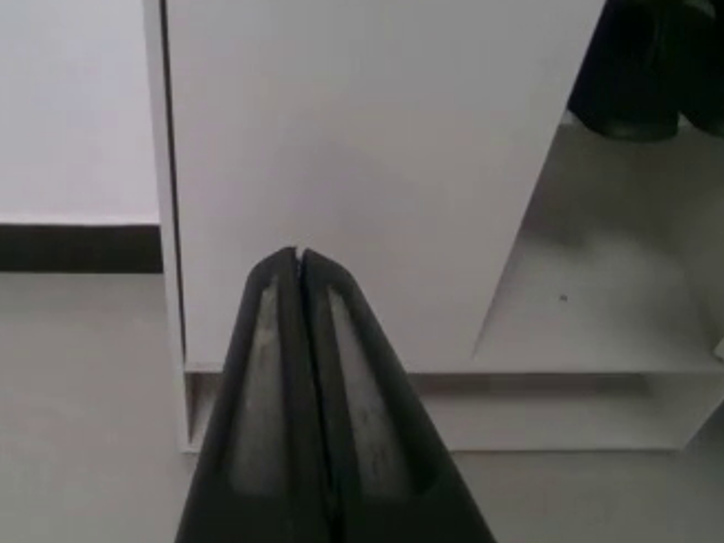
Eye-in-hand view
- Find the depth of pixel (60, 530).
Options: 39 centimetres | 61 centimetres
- 61 centimetres
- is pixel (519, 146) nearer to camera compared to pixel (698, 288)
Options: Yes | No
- Yes
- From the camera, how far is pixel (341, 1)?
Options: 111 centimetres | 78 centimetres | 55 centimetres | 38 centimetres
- 38 centimetres
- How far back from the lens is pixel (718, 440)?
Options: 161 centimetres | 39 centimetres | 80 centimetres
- 80 centimetres
